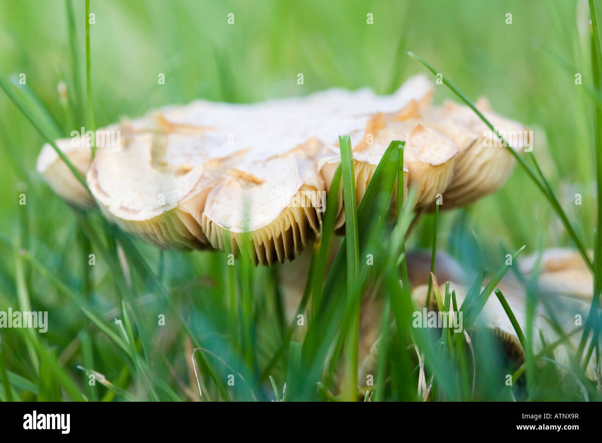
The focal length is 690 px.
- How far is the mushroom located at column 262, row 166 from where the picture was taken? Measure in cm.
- 10.0 centimeters
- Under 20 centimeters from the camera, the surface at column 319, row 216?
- yes
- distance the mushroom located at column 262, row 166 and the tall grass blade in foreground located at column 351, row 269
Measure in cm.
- 2.0 centimeters
